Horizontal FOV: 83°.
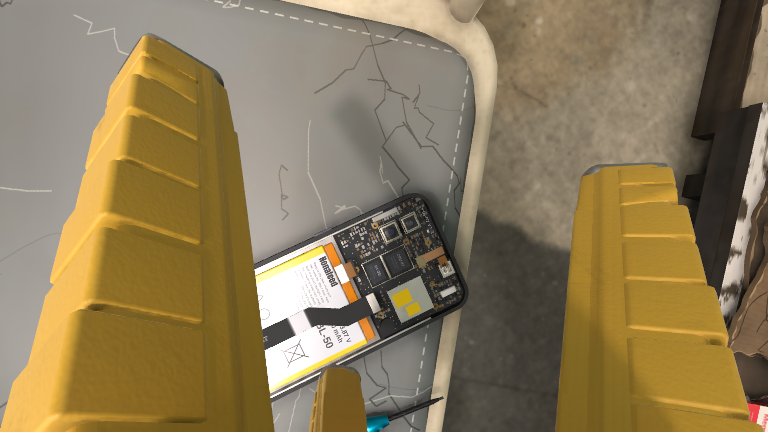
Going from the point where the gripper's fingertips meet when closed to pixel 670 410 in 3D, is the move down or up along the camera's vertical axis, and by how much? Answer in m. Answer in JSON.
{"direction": "down", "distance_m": 0.021}

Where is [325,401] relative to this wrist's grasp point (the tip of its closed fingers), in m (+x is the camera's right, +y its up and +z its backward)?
(-0.018, -0.053, -0.002)

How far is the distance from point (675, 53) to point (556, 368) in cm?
57.9

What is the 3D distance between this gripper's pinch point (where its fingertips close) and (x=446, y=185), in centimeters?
13.9

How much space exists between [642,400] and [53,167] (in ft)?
0.931

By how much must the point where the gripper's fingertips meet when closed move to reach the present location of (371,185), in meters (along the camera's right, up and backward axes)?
(-0.007, 0.024, -0.125)

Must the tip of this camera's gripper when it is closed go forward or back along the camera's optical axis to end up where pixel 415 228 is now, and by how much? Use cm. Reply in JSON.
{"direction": "forward", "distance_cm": 12.1}

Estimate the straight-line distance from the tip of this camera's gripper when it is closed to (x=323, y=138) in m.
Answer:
0.135

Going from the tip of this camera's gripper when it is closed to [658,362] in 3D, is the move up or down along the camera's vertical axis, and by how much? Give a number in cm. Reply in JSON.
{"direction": "down", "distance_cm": 1.7}

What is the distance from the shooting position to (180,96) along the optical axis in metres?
0.087

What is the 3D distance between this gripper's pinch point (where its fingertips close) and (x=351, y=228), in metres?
0.120

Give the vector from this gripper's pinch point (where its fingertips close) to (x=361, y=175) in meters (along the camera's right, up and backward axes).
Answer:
(-0.013, 0.030, -0.124)

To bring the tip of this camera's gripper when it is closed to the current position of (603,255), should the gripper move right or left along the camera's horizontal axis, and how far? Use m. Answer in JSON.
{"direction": "right", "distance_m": 0.046}

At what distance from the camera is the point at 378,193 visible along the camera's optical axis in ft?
0.856

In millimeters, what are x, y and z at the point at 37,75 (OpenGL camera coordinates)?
(-187, 76, -234)

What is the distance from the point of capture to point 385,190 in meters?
0.261

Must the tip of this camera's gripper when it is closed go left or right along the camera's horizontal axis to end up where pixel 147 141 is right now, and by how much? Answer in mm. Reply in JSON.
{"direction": "left", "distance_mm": 37}

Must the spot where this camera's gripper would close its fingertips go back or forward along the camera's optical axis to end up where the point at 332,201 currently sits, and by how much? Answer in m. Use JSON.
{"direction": "forward", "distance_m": 0.122}

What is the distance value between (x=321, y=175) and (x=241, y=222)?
0.181 meters

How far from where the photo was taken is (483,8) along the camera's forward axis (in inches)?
27.62
